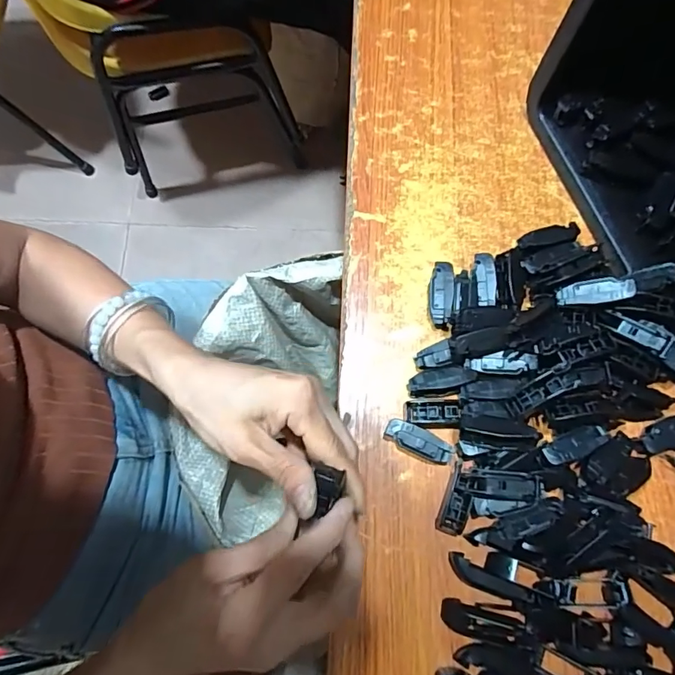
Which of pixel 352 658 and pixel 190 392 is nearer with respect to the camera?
pixel 190 392

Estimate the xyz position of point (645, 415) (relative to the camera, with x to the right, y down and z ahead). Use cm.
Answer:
(22.3, 5.7, 33.2)

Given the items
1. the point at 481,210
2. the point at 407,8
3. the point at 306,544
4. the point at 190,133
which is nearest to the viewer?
the point at 306,544

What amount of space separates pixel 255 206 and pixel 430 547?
2.939 ft

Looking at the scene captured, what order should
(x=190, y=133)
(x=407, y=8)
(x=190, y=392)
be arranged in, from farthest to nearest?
(x=190, y=133) → (x=407, y=8) → (x=190, y=392)

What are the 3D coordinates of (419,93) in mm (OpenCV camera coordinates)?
(73, -216, 406)

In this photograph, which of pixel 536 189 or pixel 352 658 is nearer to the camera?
pixel 352 658

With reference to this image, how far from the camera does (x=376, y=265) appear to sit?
14.50 inches

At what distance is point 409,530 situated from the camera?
0.32m

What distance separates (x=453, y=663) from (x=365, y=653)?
0.189 ft

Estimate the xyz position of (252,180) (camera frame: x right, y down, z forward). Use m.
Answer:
(-0.197, -0.364, 1.066)

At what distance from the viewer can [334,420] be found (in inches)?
10.47

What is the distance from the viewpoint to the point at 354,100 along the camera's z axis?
0.40m

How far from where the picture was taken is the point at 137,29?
66.1cm

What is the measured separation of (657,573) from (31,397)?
17.27 inches

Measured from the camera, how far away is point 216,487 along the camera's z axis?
1.357 ft

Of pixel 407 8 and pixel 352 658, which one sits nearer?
pixel 352 658

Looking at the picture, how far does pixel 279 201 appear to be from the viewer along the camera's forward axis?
1.05 m

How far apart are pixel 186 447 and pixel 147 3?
0.60 m

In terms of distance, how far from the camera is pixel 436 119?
39.9 centimetres

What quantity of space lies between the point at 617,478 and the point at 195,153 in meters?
1.06

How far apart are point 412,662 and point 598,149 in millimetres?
400

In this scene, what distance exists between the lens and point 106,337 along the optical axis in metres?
0.30
